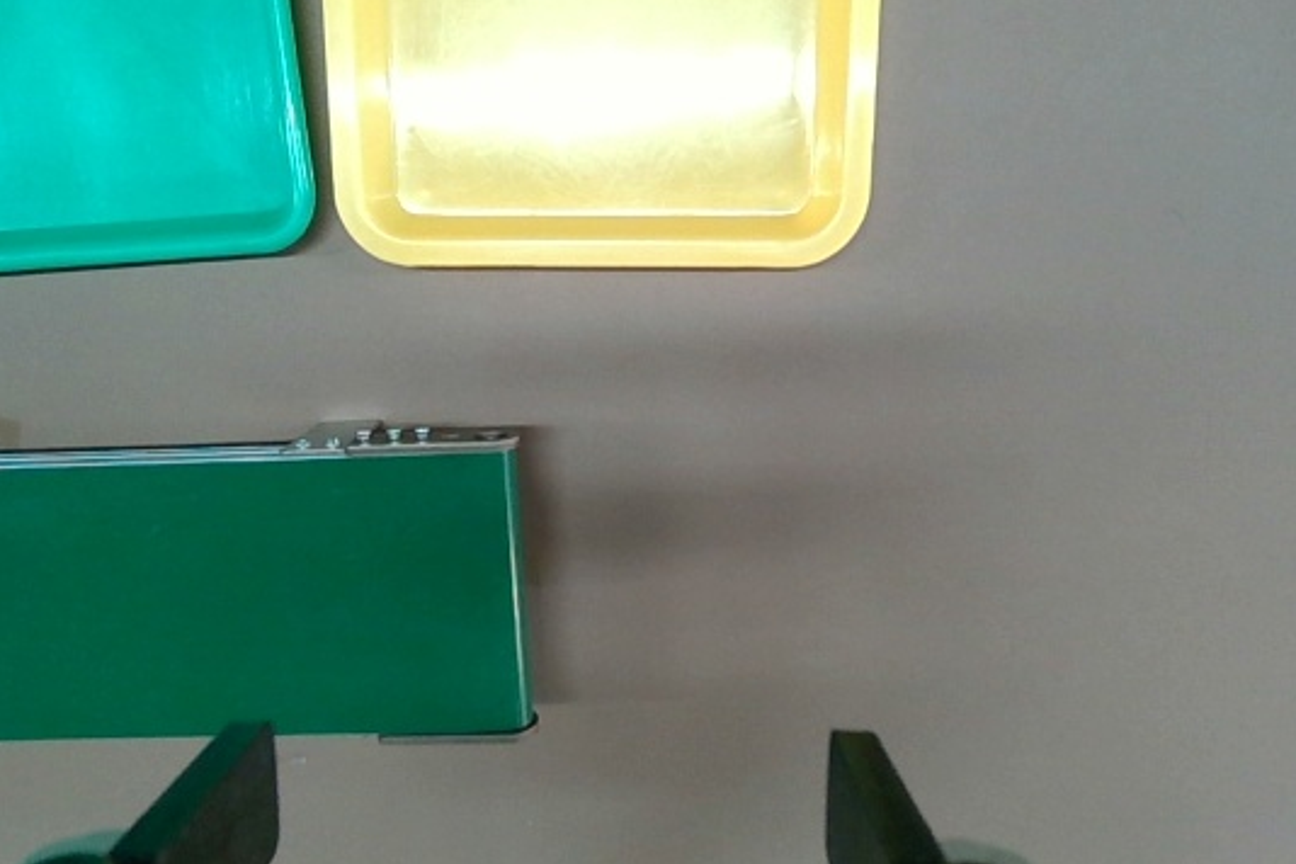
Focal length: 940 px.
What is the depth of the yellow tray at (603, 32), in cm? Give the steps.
Physical size ≈ 26.3 cm
Edge pixels: (328, 46), (877, 46)
Size in the image = 877 − 328 = 549 px
Distance from the camera = focal length × physical size ÷ size in the image = 940 × 26.3 ÷ 549 = 45.0 cm
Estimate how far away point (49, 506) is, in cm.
46.2
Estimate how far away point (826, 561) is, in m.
0.528
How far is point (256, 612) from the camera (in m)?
0.472
